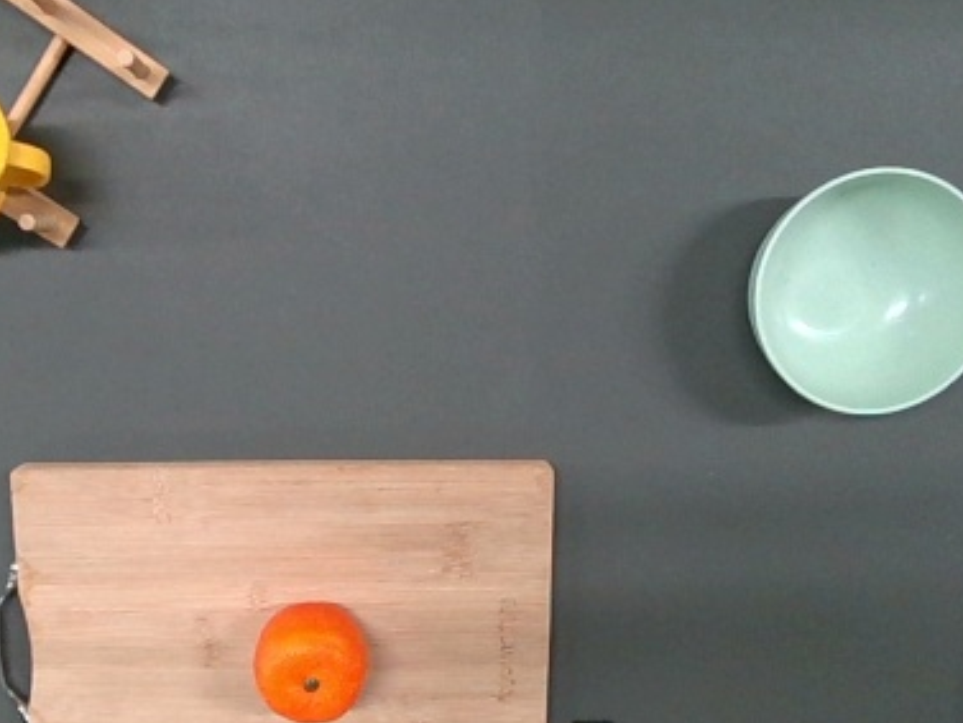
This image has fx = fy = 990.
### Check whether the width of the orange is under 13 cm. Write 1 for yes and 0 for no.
1

